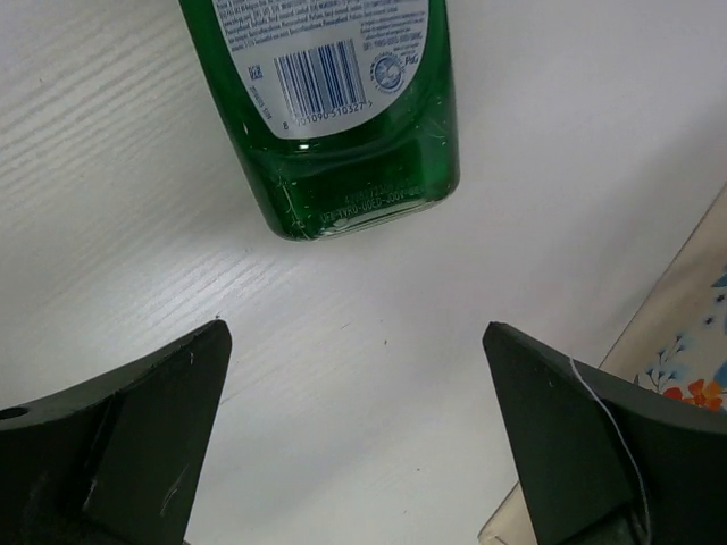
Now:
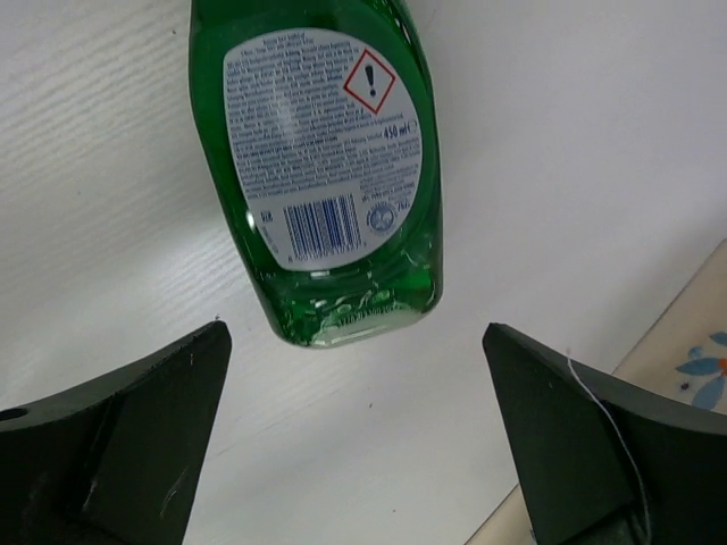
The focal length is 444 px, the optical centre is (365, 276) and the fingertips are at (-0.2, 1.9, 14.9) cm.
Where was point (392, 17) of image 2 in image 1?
out of view
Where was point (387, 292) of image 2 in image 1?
[399, 167]
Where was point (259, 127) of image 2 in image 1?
out of view
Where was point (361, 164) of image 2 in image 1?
[360, 2]
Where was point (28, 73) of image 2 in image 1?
out of view
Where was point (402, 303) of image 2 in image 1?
[417, 186]
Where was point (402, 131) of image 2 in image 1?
out of view
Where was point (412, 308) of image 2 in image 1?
[428, 192]
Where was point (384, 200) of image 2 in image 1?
[389, 50]
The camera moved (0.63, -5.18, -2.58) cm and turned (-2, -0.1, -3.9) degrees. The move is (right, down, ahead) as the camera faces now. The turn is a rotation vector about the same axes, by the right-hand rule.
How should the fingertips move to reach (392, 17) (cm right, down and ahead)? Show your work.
In image 1: out of view, so can't triangulate
Depth: about 15.4 cm
Right of the camera = (x - centre x) * depth / focal length = (392 - 365) * 15.4 / 444 = 0.9 cm
Down from the camera = (y - centre y) * depth / focal length = (17 - 276) * 15.4 / 444 = -9.0 cm
Offset = (right, down, depth) - fingertips = (0.9, -9.0, 15.4) - (-0.2, 1.9, 14.9) = (1.1, -10.9, 0.5) cm
Would the fingertips close on that exact spot? no
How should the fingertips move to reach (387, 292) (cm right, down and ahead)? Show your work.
In image 1: (399, 167)
Lens distortion: small
Without the rotation = (399, 167) rotated by (2, 0.1, 3.9) degrees = (408, 153)
Parallax in y = 153 - 292 = -139 px
Pixels from centre = 153 - 276 = -123 px
Depth = (focal length * move down - pixels from centre * move ahead) / parallax = (444 * (-5.18) - (-123) * (-2.58)) / (-139) = (-2299.92 - 317.34) / (-139) = -2617.26 / (-139) = 18.8 cm
Right of the camera = (x - centre x) * depth / focal length = (387 - 365) * 18.8 / 444 = 0.9 cm
Down from the camera = (y - centre y) * depth / focal length = (292 - 276) * 18.8 / 444 = 0.7 cm
Offset = (right, down, depth) - fingertips = (0.9, 0.7, 18.8) - (-0.2, 1.9, 14.9) = (1.1, -1.2, 3.9) cm
Would the fingertips close on that exact spot? no
